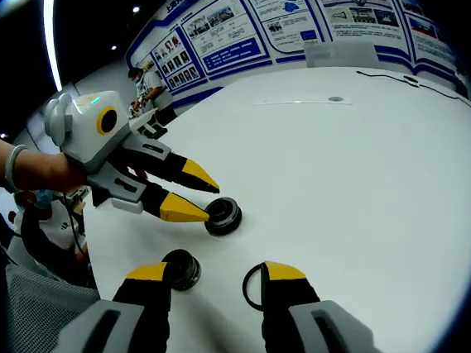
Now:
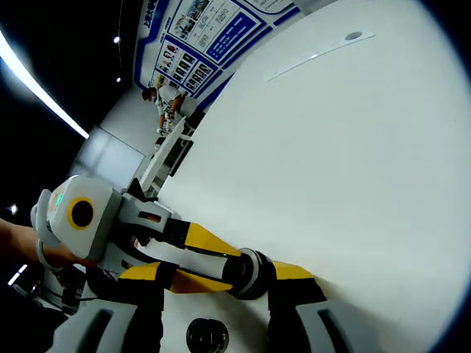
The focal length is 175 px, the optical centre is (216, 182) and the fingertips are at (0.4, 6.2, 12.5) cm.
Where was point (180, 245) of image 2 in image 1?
[171, 178]
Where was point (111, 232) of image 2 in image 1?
[112, 154]
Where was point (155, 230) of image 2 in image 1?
[157, 157]
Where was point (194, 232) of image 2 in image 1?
[189, 165]
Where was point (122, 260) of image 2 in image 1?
[116, 178]
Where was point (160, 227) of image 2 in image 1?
[162, 156]
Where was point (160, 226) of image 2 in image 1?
[162, 156]
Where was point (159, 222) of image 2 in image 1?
[161, 153]
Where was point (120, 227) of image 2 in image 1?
[122, 152]
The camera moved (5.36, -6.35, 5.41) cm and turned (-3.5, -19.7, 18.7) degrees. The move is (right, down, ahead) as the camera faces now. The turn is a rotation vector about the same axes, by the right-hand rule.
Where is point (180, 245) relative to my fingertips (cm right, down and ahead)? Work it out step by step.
In image 1: (171, 178)
Lens distortion: small
Without the rotation = (171, 178) rotated by (3.5, 19.7, -18.7) degrees = (230, 172)
Shift in y = 172 - 245 = -73 px
Pixels from centre = 172 - 182 = -10 px
Depth = (focal length * move down - pixels from centre * move ahead) / shift = (175 * (-6.35) - (-10) * 5.41) / (-73) = (-1111.25 - (-54.1)) / (-73) = -1057.15 / (-73) = 14.5 cm
Right of the camera ≈ -3.1 cm
Down from the camera ≈ 5.6 cm
Offset = (right, down, depth) - fingertips = (-3.1, 5.6, 14.5) - (0.4, 6.2, 12.5) = (-3.5, -0.6, 2.0) cm
If I closed now, would that point be between the fingertips? no
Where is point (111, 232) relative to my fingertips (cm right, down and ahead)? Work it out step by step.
In image 1: (112, 154)
Lens distortion: too large to triangulate
Depth ≈ 14.4 cm
Right of the camera ≈ -10.2 cm
Down from the camera ≈ 4.9 cm
Offset = (right, down, depth) - fingertips = (-10.2, 4.9, 14.4) - (0.4, 6.2, 12.5) = (-10.6, -1.3, 1.9) cm
If I closed now, would that point be between the fingertips? no
